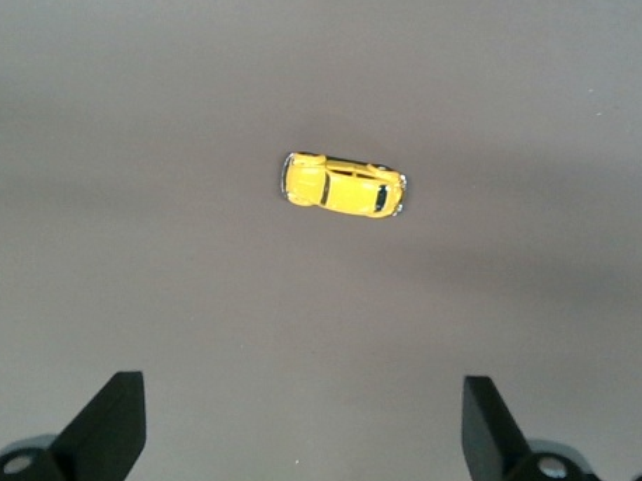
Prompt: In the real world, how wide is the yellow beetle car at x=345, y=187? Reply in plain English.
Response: The physical width of the yellow beetle car at x=345, y=187 comes out to 4.5 cm.

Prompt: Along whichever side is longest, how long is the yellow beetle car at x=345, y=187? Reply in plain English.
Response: The estimate for the length of the yellow beetle car at x=345, y=187 is 11.1 cm.

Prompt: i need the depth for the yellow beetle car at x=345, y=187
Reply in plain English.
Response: The camera's distance to the yellow beetle car at x=345, y=187 comes out to 47.0 cm.

